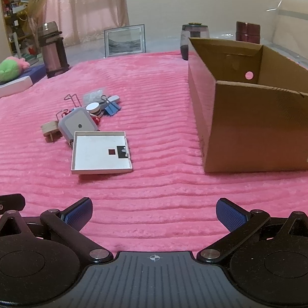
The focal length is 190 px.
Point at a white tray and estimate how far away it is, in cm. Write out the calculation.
Pixel: (101, 156)
Edges: (72, 152), (129, 152)
Size in the image = 129 - 72 = 57 px
True size ≈ 8.8 cm
Distance = focal length * true size / size in the image = 190 * 8.8 / 57 = 29.3 cm
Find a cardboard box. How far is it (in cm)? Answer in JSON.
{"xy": [269, 121], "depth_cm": 18.6}
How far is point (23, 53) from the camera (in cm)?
164.8
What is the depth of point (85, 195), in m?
0.241
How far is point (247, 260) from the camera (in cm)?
5.0
